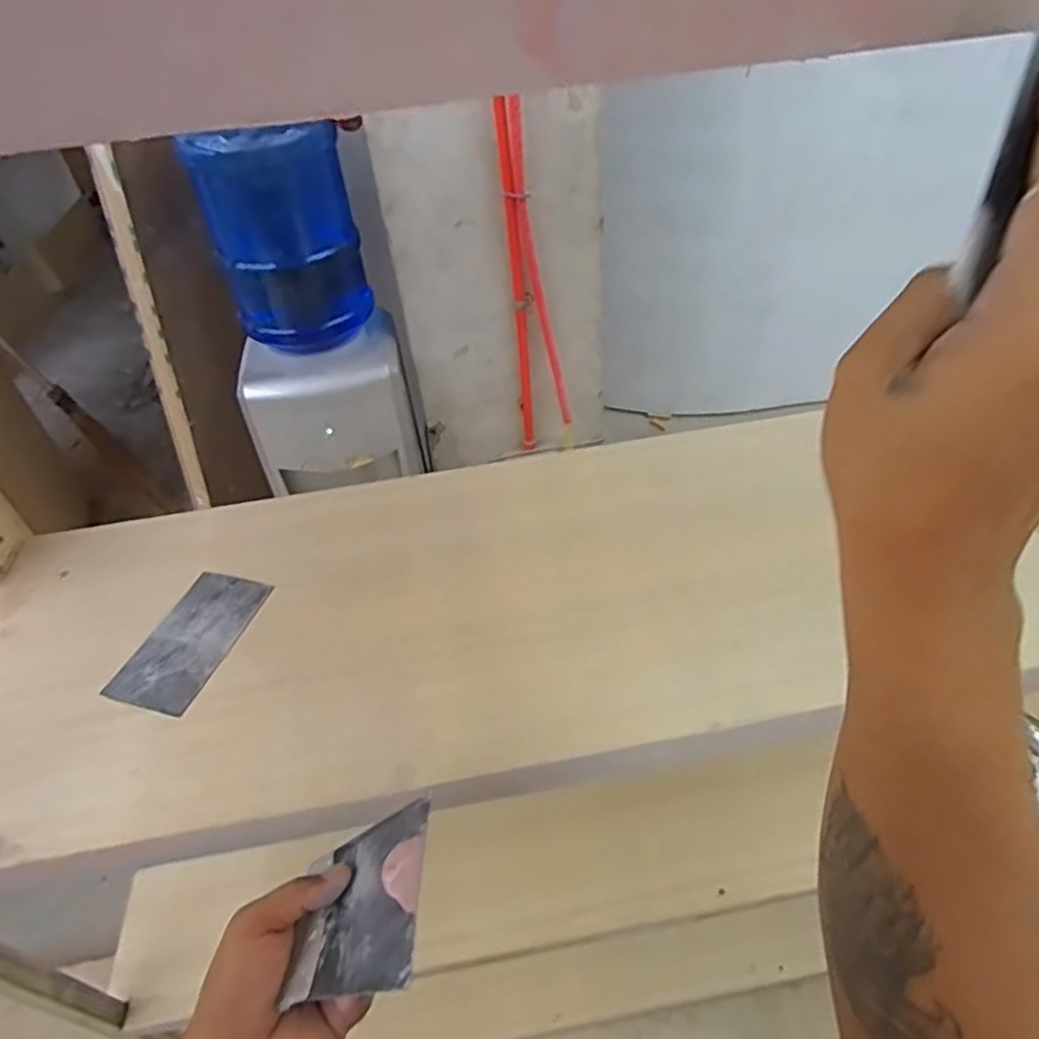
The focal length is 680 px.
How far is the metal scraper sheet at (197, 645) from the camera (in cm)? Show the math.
Opposite edges: (248, 579), (137, 708)
True size: about 14.8 cm
Size in pixels = sqrt((248 - 137)^2 + (708 - 579)^2) = 170 px
Depth = focal length * true size / size in pixels = 680 * 14.8 / 170 = 59.2 cm
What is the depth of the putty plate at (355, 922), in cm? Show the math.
Opposite edges: (427, 797), (280, 1011)
True size: about 15.2 cm
Size in pixels = sqrt((427 - 280)^2 + (1011 - 797)^2) = 260 px
Depth = focal length * true size / size in pixels = 680 * 15.2 / 260 = 39.8 cm
